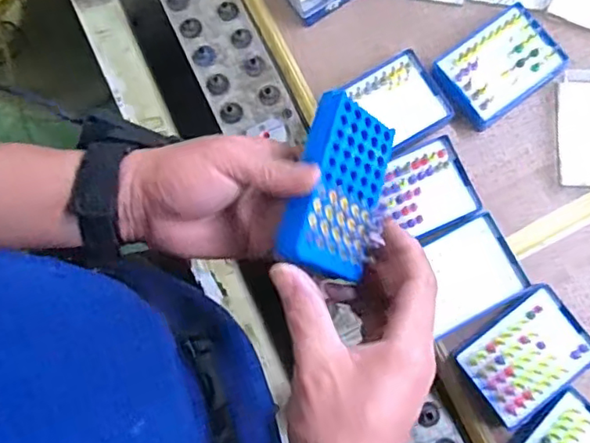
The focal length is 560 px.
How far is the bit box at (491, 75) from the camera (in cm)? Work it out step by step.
Edges: (451, 102), (546, 32)
Real size ≈ 11.3 cm
Size in pixels = sqrt((546 - 451)^2 + (102 - 32)^2) = 118 px
Distance = focal length * real size / size in pixels = 560 * 11.3 / 118 = 53.6 cm
